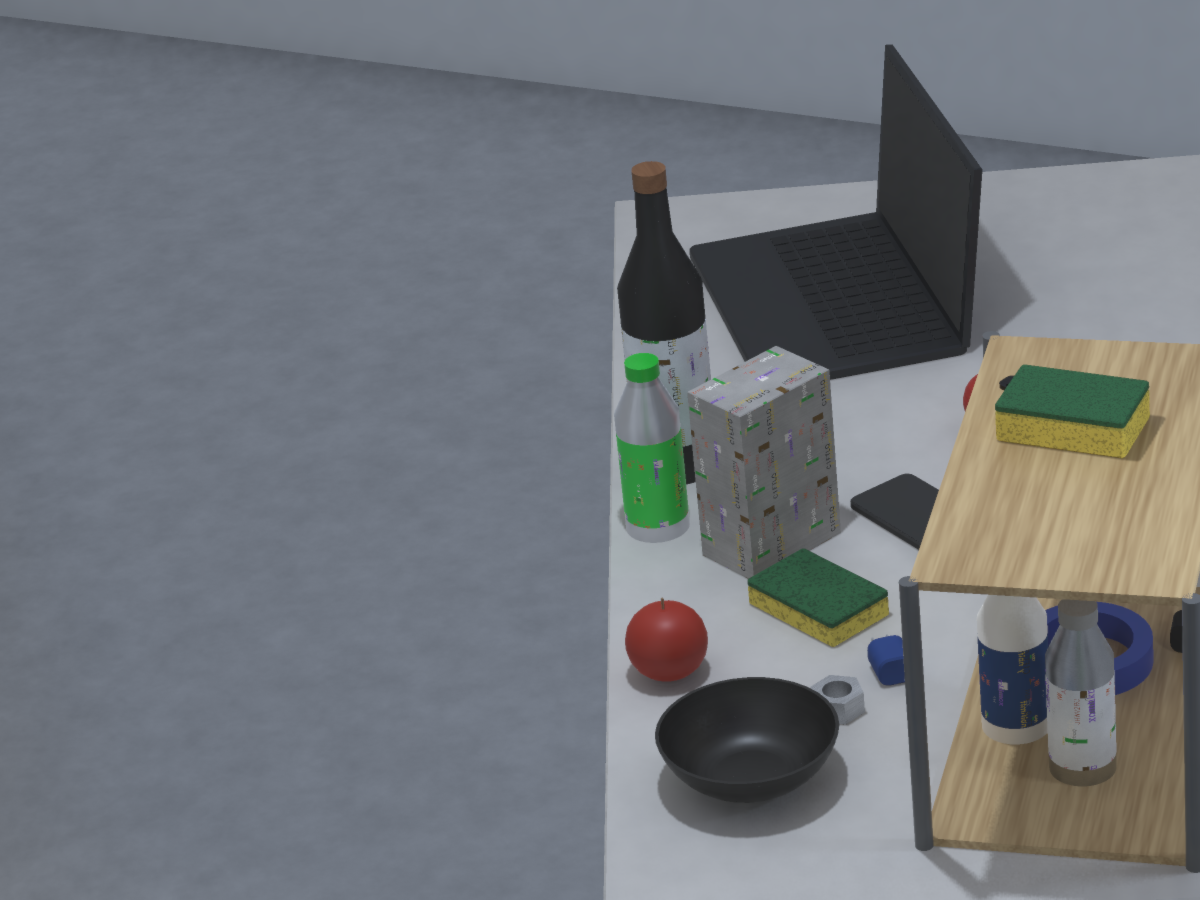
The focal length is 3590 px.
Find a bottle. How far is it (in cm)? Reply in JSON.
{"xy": [650, 455], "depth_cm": 312.2}
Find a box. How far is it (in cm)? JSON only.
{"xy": [764, 461], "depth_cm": 305.2}
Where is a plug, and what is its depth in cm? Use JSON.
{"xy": [887, 659], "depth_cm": 292.9}
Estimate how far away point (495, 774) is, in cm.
452.4
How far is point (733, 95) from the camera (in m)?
6.148
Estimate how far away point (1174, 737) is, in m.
2.830
